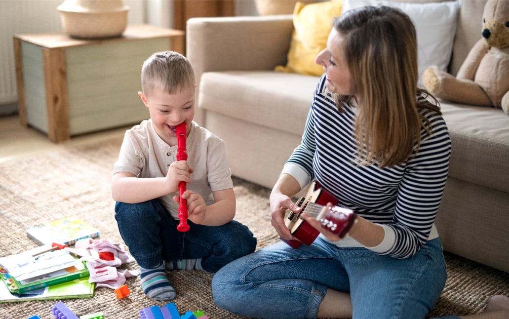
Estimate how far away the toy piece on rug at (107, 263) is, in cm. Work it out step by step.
Edge pixels: (85, 238), (116, 288)
Physical size ≈ 16.3 cm
Apparent size = √((116 − 85)² + (288 − 238)²) = 59 px
Focal length ≈ 550 px
Distance = focal length × physical size ÷ apparent size = 550 × 16.3 ÷ 59 = 151.9 cm
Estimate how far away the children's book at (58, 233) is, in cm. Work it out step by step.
Edge pixels: (33, 241), (91, 225)
Physical size ≈ 18.5 cm
Apparent size = √((91 − 33)² + (241 − 225)²) = 60 px
Distance = focal length × physical size ÷ apparent size = 550 × 18.5 ÷ 60 = 169.6 cm
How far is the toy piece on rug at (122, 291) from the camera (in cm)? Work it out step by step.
Edge pixels: (115, 295), (129, 288)
Physical size ≈ 3.9 cm
Apparent size = √((129 − 115)² + (295 − 288)²) = 16 px
Distance = focal length × physical size ÷ apparent size = 550 × 3.9 ÷ 16 = 134.1 cm
